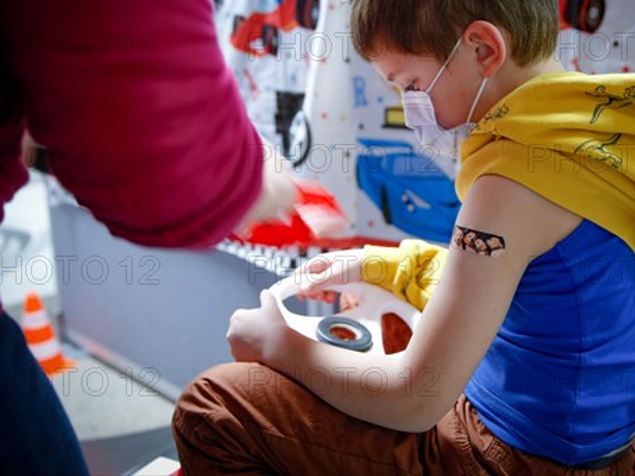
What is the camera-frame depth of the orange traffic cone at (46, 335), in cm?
184.0
